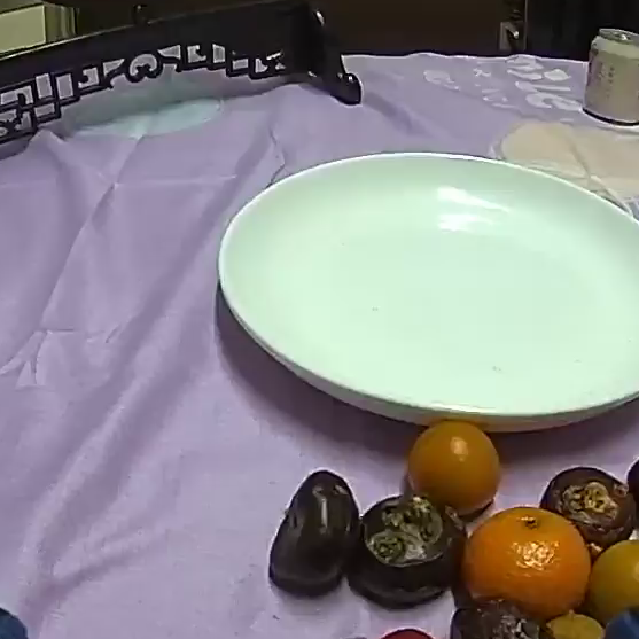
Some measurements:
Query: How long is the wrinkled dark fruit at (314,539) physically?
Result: 4.5 cm end to end.
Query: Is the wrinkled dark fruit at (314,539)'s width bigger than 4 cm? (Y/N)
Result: N.
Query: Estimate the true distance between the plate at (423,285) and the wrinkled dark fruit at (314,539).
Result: That's roughly 20.0 cm.
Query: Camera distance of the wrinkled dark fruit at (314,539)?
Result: I'd estimate 24.0 cm.
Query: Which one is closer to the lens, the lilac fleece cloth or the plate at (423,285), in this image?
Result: The lilac fleece cloth.
